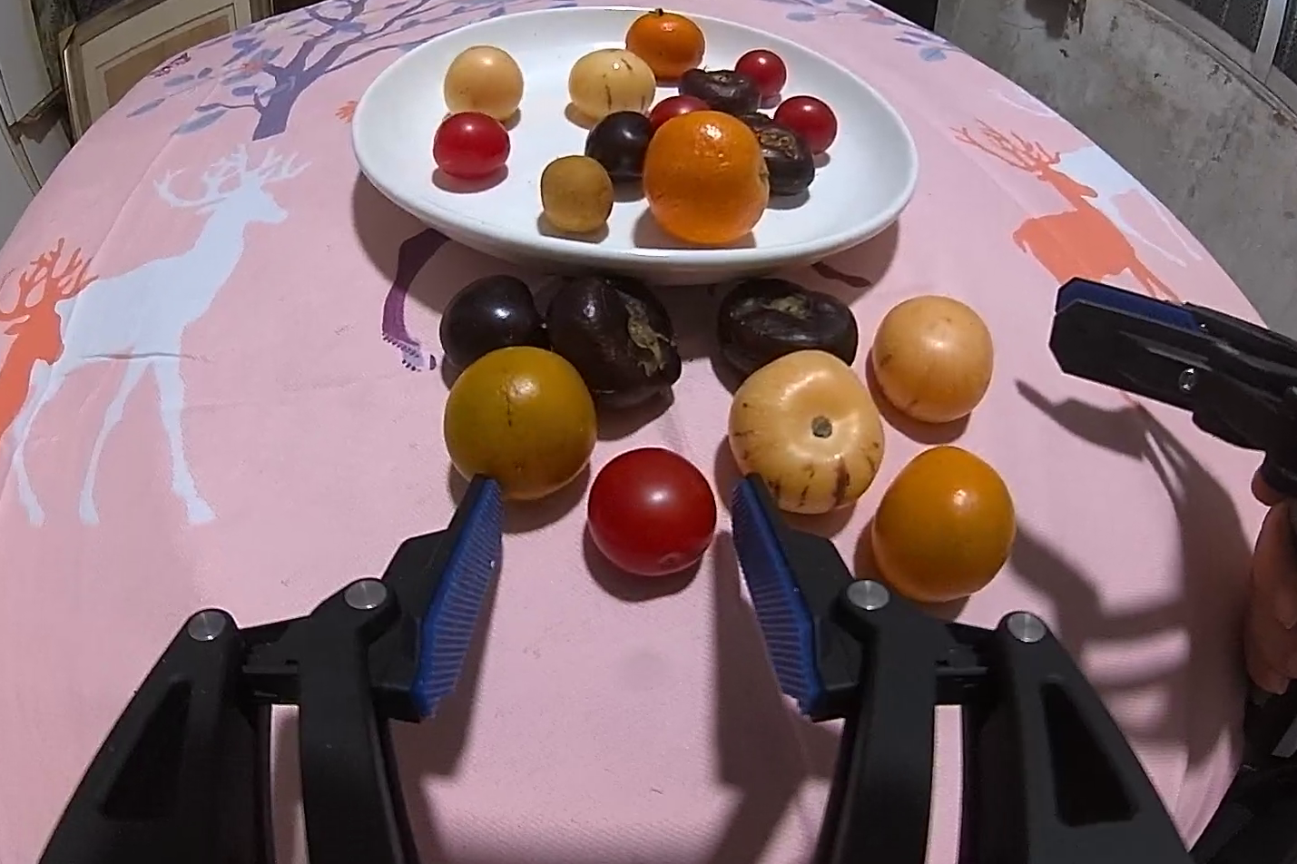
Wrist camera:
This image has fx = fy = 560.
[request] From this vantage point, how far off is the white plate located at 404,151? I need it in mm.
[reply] around 222 mm
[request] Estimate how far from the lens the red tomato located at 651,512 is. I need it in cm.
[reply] around 11.6 cm
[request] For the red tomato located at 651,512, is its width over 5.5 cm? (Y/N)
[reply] N
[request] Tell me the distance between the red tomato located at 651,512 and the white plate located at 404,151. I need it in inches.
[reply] around 7.5 in
